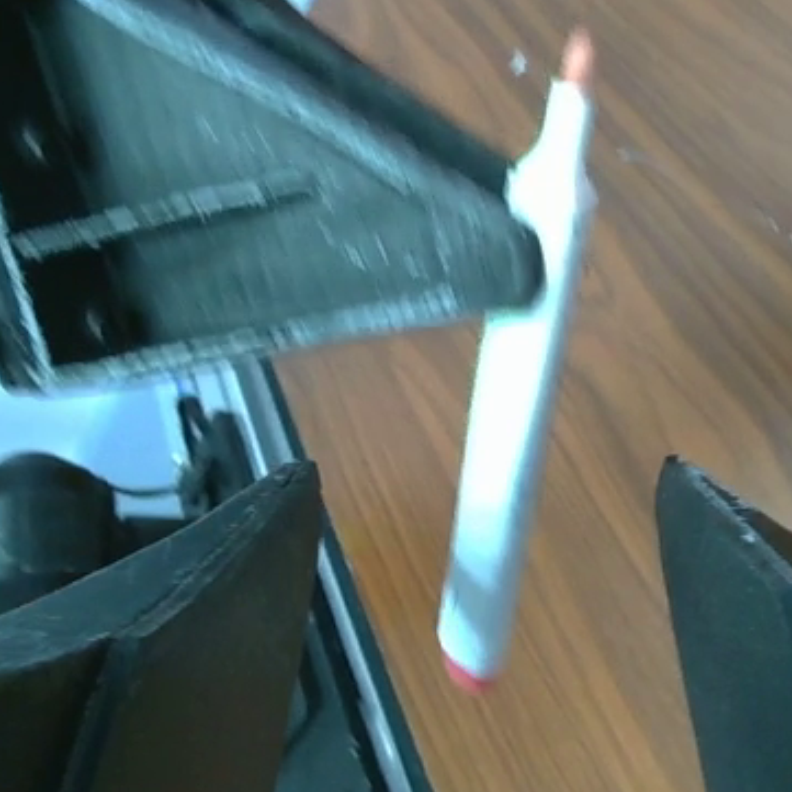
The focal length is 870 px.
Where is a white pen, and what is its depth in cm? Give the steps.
Position in the image: (551, 196)
Edge pixels: (481, 353), (561, 366)
Apparent span = √((561 - 481)² + (366 - 353)²) = 81 px
Actual span ≈ 1.2 cm
Depth = focal length · actual span / apparent span = 870 · 1.2 / 81 = 12.9 cm
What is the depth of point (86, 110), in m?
0.129
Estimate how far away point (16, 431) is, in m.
0.692
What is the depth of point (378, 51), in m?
0.449
